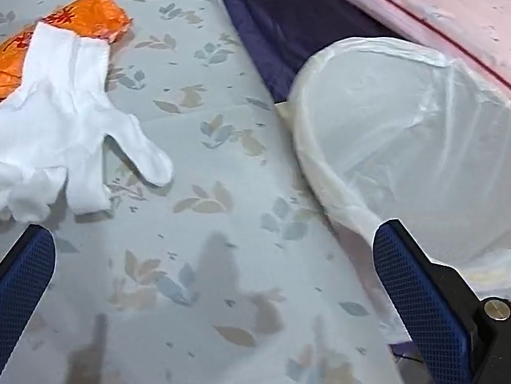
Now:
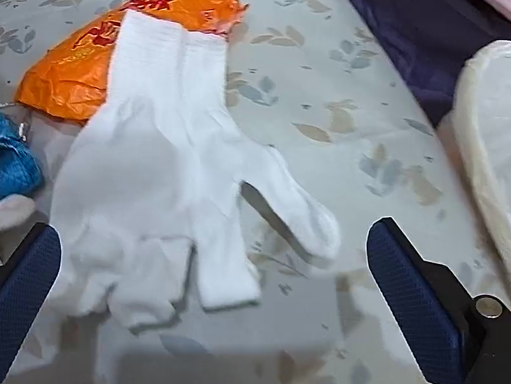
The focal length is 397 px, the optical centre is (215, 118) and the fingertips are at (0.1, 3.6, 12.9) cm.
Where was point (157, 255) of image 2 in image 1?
[43, 178]
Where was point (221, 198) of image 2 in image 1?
[90, 144]
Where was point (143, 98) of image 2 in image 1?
[45, 81]
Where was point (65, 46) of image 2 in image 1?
out of view
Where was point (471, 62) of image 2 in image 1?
[316, 55]
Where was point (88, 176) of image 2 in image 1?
[4, 131]
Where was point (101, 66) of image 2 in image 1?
[19, 61]
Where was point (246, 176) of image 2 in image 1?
[109, 131]
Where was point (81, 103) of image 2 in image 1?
[4, 86]
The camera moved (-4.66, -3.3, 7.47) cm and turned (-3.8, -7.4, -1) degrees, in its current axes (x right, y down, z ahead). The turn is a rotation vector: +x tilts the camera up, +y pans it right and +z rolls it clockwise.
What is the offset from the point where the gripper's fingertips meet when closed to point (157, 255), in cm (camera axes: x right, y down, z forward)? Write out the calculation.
In image 1: (43, 178)
Lens distortion: large, but it has little effect on this depth
Without the rotation = (43, 178) rotated by (3.8, 7.4, 1) degrees = (101, 147)
Shift in y = 147 - 255 = -108 px
Pixels from centre = 147 - 118 = 29 px
Depth = (focal length * move down - pixels from centre * move ahead) / shift = (397 * (-3.3) - 29 * 7.47) / (-108) = (-1310.1 - 216.63) / (-108) = -1526.73 / (-108) = 14.1 cm
Right of the camera ≈ -2.2 cm
Down from the camera ≈ 5.1 cm
Offset = (right, down, depth) - fingertips = (-2.2, 5.1, 14.1) - (0.1, 3.6, 12.9) = (-2.3, 1.5, 1.2) cm
Between the fingers? maybe
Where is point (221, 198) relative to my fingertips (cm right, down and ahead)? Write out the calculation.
In image 1: (90, 144)
Lens distortion: small
Without the rotation = (90, 144) rotated by (3.8, 7.4, 1) degrees = (144, 116)
Shift in y = 116 - 198 = -82 px
Pixels from centre = 116 - 118 = -2 px
Depth = (focal length * move down - pixels from centre * move ahead) / shift = (397 * (-3.3) - (-2) * 7.47) / (-82) = (-1310.1 - (-14.94)) / (-82) = -1295.16 / (-82) = 15.8 cm
Right of the camera = (x - centre x) * depth / focal length = (221 - 215) * 15.8 / 397 = 0.2 cm
Down from the camera = (y - centre y) * depth / focal length = (198 - 118) * 15.8 / 397 = 3.2 cm
Offset = (right, down, depth) - fingertips = (0.2, 3.2, 15.8) - (0.1, 3.6, 12.9) = (0.1, -0.4, 2.9) cm
Between the fingers? no
